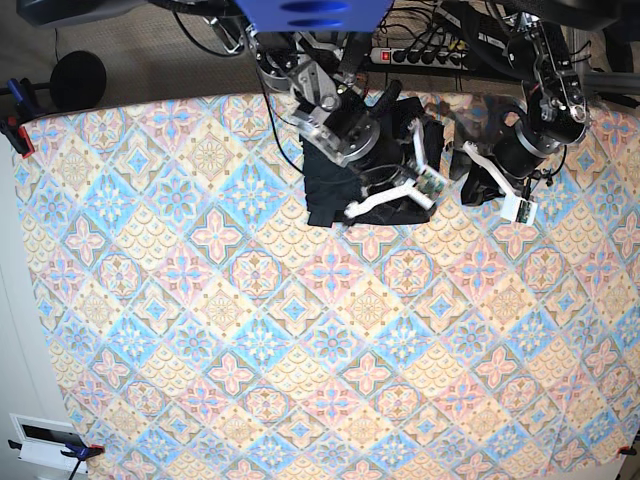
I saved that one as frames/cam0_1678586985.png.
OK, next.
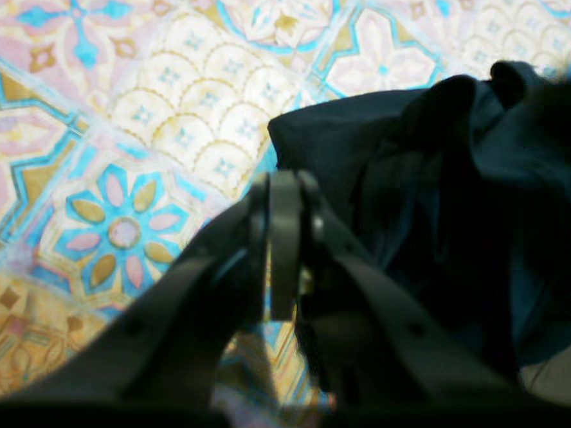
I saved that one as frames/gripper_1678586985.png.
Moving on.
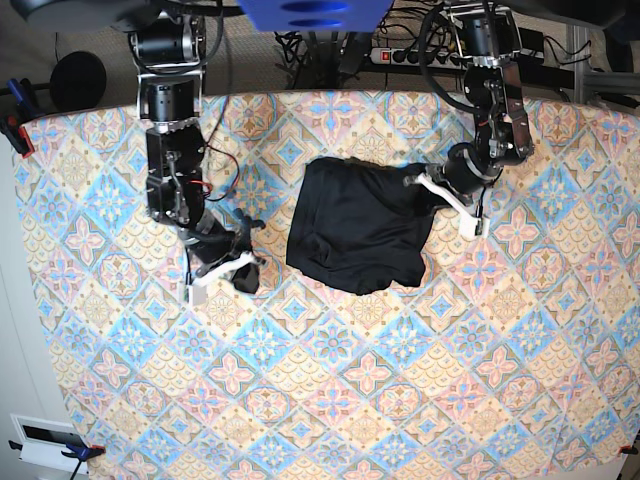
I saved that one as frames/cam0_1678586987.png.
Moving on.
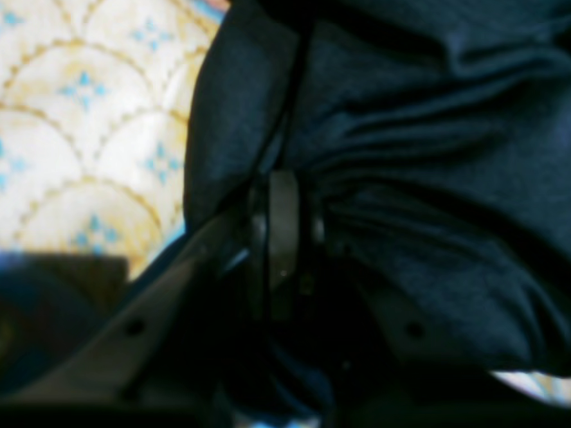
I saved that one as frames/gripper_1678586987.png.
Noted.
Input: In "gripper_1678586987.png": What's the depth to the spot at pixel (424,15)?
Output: 137 millimeters
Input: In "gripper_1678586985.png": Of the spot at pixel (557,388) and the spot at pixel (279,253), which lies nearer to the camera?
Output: The spot at pixel (279,253)
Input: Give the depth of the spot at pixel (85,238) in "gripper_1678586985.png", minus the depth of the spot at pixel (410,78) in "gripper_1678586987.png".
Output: 49 millimeters
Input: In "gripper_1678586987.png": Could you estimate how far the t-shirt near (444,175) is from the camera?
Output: 141 millimeters
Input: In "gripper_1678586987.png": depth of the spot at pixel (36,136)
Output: 85 millimeters
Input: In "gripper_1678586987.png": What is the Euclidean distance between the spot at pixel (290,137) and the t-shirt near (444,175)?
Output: 66 millimeters
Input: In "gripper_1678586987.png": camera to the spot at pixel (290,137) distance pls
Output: 120 millimeters
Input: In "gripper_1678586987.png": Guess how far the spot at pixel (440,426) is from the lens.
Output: 40 millimeters
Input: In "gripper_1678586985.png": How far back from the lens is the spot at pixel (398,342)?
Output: 61 millimeters
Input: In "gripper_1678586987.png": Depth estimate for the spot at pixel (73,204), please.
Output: 89 millimeters
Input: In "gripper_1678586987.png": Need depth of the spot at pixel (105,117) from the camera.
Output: 93 millimeters
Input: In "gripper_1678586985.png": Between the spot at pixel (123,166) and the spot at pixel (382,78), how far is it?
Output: 178 millimeters
